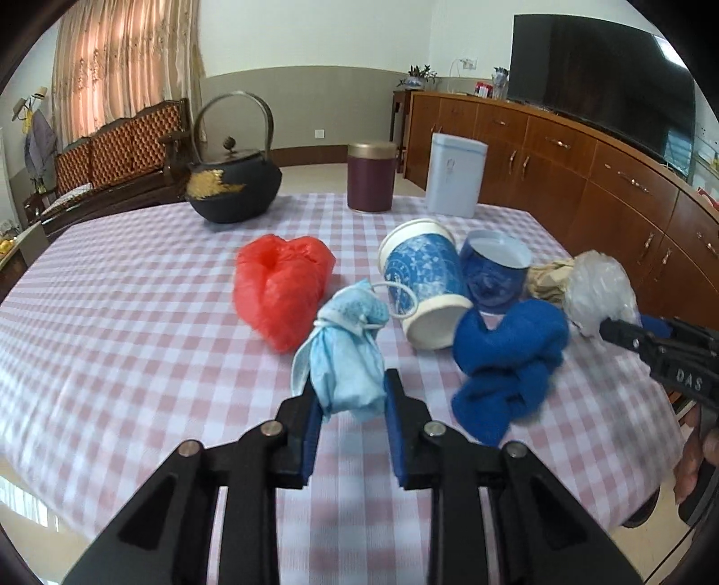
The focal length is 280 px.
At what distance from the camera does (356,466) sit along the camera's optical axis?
138 mm

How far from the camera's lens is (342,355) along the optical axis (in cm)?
11.5

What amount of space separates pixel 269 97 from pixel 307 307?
2496 mm

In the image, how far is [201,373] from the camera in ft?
0.584

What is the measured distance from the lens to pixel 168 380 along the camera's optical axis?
17.0 cm

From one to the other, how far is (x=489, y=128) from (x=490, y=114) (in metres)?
0.083

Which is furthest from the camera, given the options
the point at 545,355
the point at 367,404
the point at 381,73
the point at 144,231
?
the point at 381,73

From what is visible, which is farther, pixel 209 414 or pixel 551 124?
pixel 551 124

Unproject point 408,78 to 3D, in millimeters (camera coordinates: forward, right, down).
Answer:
(1743, 497, -1998)

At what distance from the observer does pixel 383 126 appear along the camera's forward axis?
86.80 inches

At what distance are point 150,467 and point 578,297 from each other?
1.001 feet

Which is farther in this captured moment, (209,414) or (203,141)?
(203,141)

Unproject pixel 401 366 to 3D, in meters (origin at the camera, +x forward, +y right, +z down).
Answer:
(0.192, 0.035, 0.043)

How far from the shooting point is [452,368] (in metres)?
0.190

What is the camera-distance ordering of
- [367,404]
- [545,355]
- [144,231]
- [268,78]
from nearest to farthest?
[367,404]
[545,355]
[144,231]
[268,78]

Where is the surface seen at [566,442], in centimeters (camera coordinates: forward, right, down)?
(13.5, 15.6, 9.8)

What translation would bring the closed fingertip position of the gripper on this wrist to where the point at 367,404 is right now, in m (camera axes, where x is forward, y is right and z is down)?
(-0.021, 0.007, 0.006)

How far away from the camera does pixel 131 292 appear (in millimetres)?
242

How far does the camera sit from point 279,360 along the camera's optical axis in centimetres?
19.3

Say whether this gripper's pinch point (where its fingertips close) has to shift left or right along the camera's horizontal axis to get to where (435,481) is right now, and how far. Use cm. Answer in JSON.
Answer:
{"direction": "right", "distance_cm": 2.3}

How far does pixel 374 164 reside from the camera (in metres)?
0.342

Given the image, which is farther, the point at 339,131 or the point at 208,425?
the point at 339,131

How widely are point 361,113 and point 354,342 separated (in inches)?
104.58

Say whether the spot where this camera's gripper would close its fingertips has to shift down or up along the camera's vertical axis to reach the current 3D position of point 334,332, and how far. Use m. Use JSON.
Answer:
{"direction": "up", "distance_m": 0.024}

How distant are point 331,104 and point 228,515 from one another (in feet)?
8.762

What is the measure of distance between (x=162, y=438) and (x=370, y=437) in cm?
13.8

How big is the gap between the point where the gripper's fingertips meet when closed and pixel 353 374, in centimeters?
2.0
